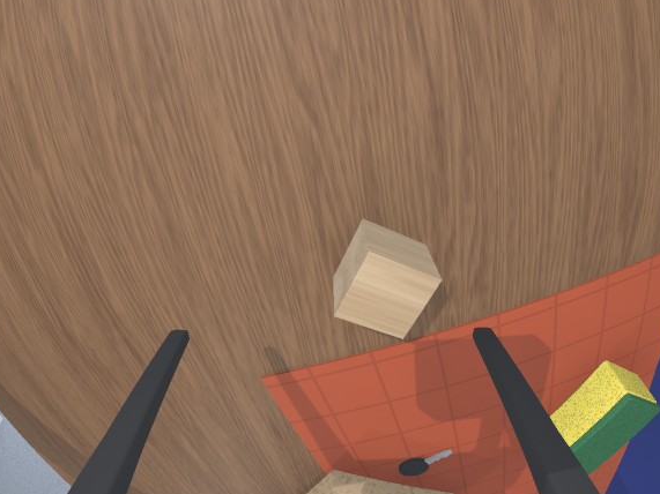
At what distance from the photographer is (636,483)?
2.618 feet

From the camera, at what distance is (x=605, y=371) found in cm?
21.6

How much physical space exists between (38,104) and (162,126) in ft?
0.240

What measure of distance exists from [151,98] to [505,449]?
1.106ft

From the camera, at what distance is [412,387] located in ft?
0.743

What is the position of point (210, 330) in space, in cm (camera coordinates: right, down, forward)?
(-6.7, 4.7, 20.9)

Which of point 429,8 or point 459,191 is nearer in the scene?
point 429,8

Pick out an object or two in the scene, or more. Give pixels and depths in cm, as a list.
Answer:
- key (420, 464): 26.4 cm
- sponge (605, 414): 20.0 cm
- block (384, 281): 15.4 cm

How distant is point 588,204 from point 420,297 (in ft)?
0.355

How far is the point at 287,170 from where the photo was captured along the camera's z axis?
168 millimetres

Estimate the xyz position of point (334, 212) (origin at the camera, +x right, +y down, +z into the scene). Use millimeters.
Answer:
(2, -15, 177)

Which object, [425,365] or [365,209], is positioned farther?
[425,365]

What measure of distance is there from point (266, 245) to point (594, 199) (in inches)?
6.72

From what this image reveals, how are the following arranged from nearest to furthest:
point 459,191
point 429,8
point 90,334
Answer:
point 429,8, point 459,191, point 90,334

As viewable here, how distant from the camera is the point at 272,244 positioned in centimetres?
18.4

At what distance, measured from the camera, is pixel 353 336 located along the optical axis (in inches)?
8.25

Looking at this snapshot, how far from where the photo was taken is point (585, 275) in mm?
193

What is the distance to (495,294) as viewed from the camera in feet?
0.649
